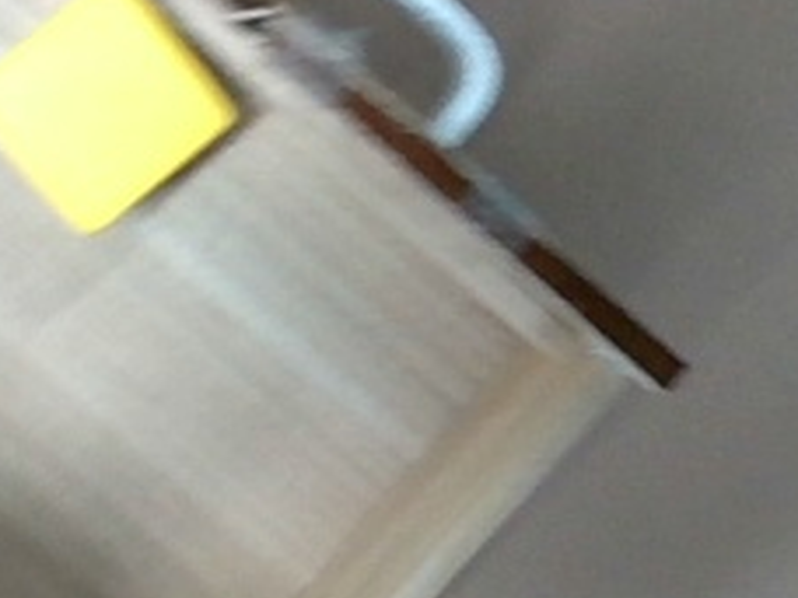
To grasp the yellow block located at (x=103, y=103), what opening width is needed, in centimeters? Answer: roughly 5.8 centimeters
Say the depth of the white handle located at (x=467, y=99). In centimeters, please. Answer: roughly 42.6 centimeters
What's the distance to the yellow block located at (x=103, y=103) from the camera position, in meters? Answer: roughly 0.370 meters
